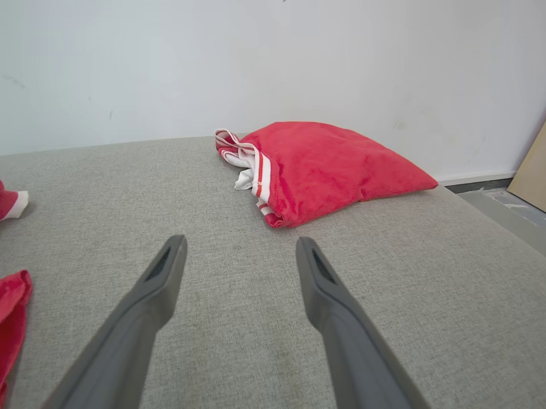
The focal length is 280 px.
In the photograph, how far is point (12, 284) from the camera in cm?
16.4

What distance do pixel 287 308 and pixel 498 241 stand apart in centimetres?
21.7

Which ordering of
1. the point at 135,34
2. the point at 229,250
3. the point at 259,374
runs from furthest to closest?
the point at 135,34
the point at 229,250
the point at 259,374

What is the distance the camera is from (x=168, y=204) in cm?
26.1

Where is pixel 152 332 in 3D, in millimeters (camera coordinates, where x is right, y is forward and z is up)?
(-34, 76, -36)

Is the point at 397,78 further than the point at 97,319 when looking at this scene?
Yes

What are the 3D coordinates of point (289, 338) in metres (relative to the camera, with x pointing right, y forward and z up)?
(0.010, 0.176, -0.084)

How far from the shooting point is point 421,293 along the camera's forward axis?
21.5 cm

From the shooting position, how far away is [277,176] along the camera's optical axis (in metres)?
0.26

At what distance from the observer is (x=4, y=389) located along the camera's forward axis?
5.17 inches

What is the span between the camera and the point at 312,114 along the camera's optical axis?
70.5cm

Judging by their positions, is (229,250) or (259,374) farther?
(229,250)

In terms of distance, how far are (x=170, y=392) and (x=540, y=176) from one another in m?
1.31

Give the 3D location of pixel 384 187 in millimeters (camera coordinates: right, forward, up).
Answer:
(114, 304, 18)

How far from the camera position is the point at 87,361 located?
58 mm

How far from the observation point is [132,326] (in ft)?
0.23

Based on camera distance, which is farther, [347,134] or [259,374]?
[347,134]

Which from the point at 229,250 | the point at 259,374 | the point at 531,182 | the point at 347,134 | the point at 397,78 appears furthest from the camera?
the point at 531,182

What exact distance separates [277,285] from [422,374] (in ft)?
0.33

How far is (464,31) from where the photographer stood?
71.0 cm

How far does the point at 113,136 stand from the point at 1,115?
0.21 meters

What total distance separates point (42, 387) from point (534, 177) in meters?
1.37

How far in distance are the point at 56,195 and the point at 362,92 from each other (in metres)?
0.68
